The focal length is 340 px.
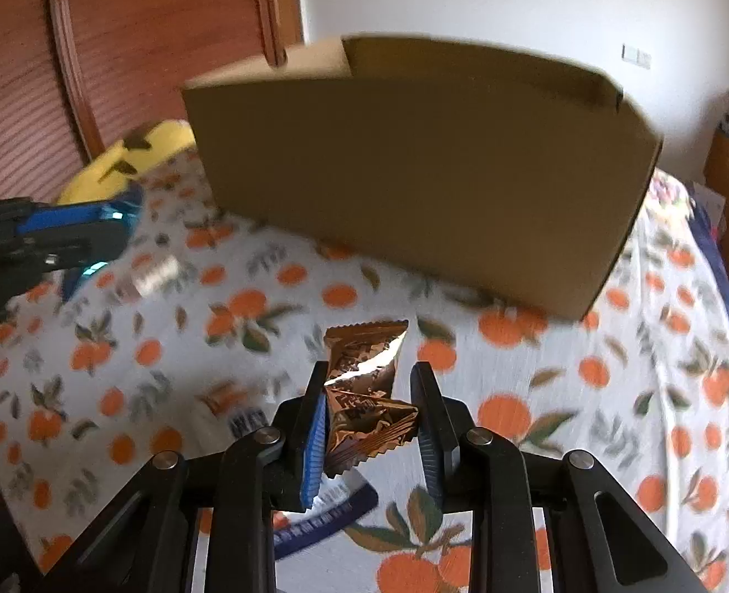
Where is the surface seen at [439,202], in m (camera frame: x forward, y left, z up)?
(0.169, -0.039, 0.048)

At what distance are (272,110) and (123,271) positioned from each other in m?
0.188

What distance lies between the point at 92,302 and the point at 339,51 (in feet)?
1.201

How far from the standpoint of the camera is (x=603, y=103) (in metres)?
0.197

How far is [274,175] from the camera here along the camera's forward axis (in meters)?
0.214

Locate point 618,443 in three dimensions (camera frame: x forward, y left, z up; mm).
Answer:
(125, -127, -76)

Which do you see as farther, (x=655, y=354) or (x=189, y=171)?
(x=189, y=171)

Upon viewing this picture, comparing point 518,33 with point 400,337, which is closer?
point 400,337

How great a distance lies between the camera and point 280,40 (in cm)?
91.6

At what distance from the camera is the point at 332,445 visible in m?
0.099

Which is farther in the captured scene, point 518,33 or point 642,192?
point 518,33

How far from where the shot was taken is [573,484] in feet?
0.189

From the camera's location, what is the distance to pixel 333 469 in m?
0.098

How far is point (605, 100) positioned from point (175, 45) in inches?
37.68

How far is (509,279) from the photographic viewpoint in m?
0.181

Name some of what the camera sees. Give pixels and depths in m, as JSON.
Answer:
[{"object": "brown foil snack packet", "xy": [364, 392], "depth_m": 0.110}]

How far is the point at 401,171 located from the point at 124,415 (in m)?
0.206

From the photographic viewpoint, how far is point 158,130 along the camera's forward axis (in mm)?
542
